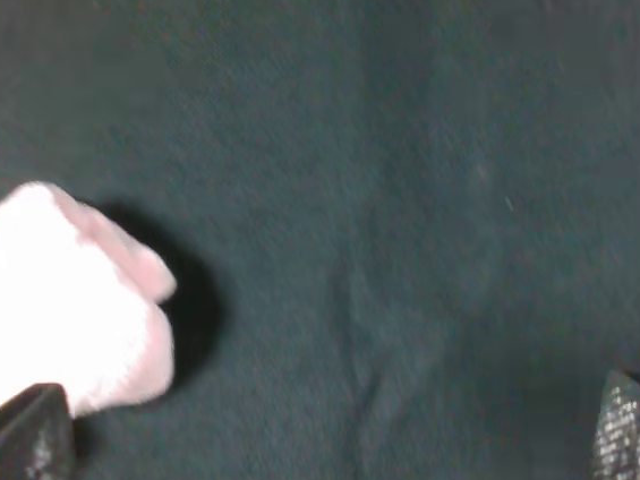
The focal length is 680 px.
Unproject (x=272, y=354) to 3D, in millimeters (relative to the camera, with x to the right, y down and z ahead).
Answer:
(-26, 63, 371)

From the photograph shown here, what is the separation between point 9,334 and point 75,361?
0.029 metres

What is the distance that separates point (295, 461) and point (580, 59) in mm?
270

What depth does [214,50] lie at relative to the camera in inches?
14.26

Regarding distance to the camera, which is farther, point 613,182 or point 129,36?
point 613,182

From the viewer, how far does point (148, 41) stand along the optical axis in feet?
1.177

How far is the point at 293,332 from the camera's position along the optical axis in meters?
0.371

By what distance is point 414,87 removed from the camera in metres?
0.374

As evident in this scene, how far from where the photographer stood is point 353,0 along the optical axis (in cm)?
36.9

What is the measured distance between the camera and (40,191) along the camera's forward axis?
0.300 m

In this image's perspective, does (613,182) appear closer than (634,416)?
No

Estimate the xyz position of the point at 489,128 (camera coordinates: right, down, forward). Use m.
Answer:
(0.093, -0.061, 0.379)

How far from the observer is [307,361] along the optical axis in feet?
1.223

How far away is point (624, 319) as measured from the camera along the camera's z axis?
1.280 ft

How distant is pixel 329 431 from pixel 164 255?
0.132 metres

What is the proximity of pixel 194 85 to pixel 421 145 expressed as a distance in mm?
126

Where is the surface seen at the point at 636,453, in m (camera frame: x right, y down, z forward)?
(0.048, 0.032, 0.105)

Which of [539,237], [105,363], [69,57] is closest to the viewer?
[105,363]

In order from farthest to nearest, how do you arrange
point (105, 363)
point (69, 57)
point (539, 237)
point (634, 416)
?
point (539, 237) → point (69, 57) → point (105, 363) → point (634, 416)

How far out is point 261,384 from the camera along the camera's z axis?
37.1cm

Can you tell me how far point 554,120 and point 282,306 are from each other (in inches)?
7.12

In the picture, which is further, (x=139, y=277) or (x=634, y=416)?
(x=139, y=277)

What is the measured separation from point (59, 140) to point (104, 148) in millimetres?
23
